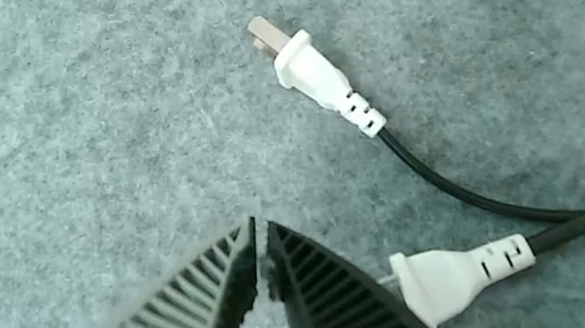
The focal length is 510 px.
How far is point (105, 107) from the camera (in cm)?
16.1
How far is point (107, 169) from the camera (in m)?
0.16
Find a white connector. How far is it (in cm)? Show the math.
Location: (302, 67)
Endpoints: (256, 17), (362, 132)
Size in pixels = sqrt((362 - 256)^2 + (132 - 17)^2) = 156 px
Real size: about 4.4 cm
Distance from the camera = focal length * real size / size in pixels = 510 * 4.4 / 156 = 14.4 cm
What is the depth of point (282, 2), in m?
0.15
